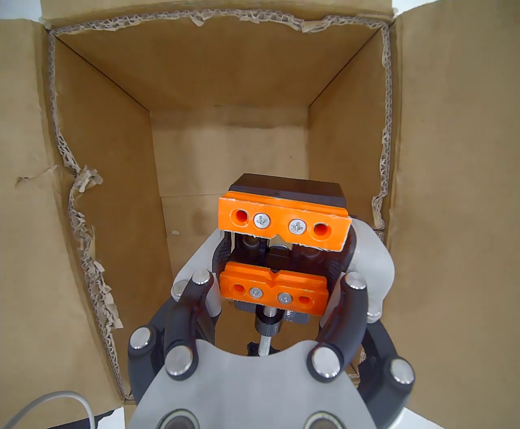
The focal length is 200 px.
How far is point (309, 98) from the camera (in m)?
0.241
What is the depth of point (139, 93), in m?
0.201
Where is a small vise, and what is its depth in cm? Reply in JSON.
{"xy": [284, 221], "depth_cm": 8.3}
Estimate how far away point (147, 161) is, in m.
0.253
